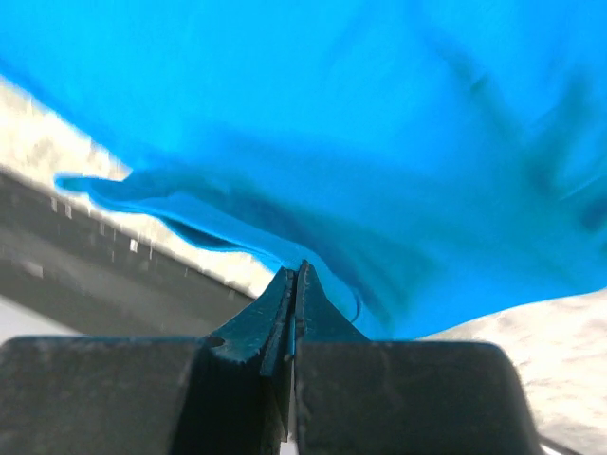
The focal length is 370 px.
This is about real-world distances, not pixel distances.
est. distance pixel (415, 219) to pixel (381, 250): 3 cm
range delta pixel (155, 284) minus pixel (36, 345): 24 cm
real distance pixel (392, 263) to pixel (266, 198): 9 cm
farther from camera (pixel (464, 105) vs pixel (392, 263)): pixel (392, 263)
